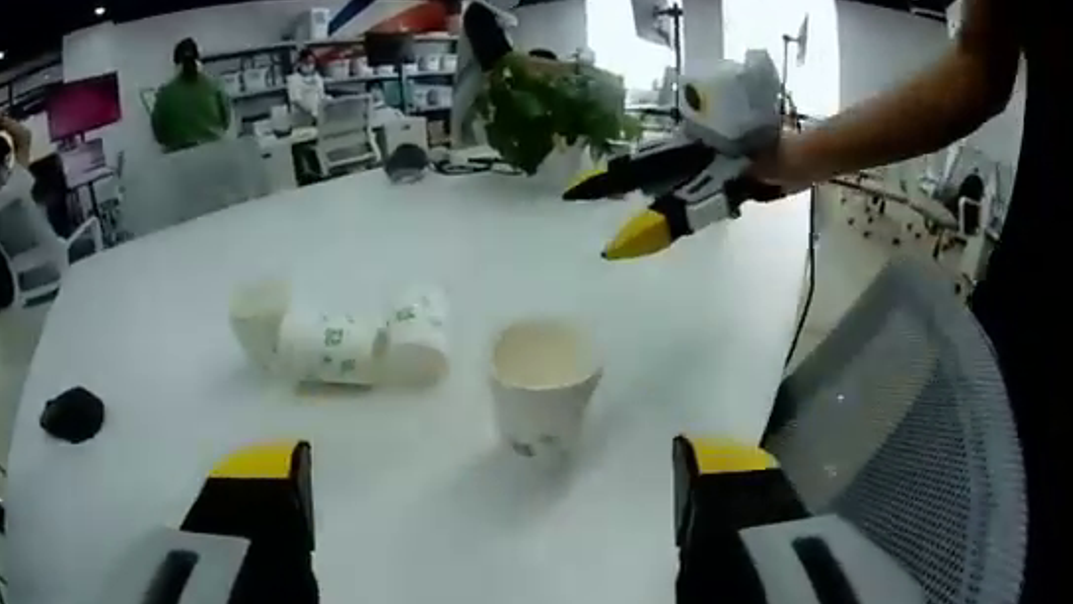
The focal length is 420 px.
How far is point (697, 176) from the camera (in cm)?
28.2
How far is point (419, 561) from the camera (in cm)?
19.8
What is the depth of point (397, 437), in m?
0.299
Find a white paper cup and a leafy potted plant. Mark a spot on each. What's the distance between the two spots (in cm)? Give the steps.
White paper cup: at (545, 366), depth ≈ 26.5 cm
Leafy potted plant: at (549, 111), depth ≈ 80.8 cm
Gap in the image plane ≈ 36.2 cm
Depth gap = 80.8 − 26.5 = 54.3 cm
Distance = √(gap in the image plane² + depth gap²) = √(36.2² + 54.3²) = 65.3 cm
